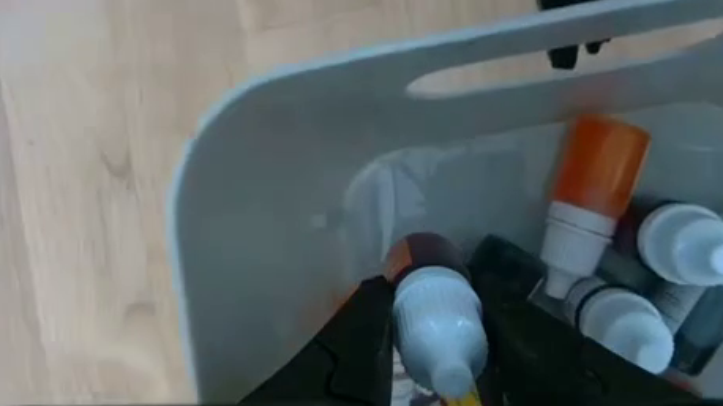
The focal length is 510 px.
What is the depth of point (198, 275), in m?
0.084
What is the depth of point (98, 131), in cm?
17.2
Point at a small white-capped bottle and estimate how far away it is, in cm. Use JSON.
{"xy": [606, 312], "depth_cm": 11.3}
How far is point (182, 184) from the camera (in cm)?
8.0
